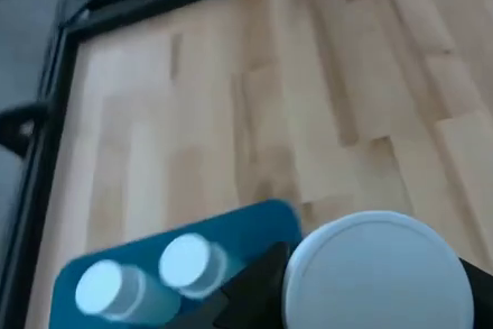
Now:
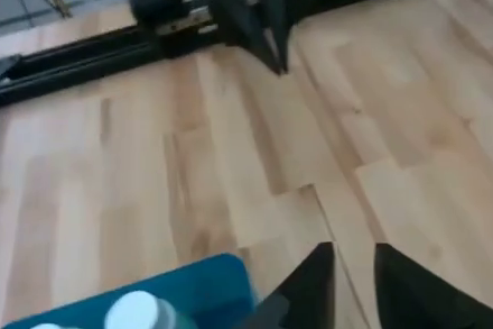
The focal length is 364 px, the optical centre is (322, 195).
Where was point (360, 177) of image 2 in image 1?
[444, 132]
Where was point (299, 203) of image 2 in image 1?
[372, 157]
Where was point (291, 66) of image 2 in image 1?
out of view
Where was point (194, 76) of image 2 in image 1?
[264, 9]
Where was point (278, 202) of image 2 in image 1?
[348, 155]
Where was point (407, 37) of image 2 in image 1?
out of view
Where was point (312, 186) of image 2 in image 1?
[387, 139]
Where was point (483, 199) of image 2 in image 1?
out of view
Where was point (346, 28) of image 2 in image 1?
out of view
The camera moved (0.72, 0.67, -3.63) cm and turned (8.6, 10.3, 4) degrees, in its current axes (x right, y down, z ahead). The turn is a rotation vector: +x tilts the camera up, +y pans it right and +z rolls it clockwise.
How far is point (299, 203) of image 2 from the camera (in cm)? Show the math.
Same point in image 1: (372, 157)
Lens distortion: small
With the camera's turn undone = (372, 157) rotated by (-8.6, -10.3, -4) degrees = (305, 211)
Disparity in y = 211 - 203 = 8 px, too small to triangulate
Depth by eye ≈ 37.2 cm
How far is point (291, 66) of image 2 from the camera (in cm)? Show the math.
Same point in image 1: out of view, so can't triangulate
Depth by eye ≈ 49.2 cm
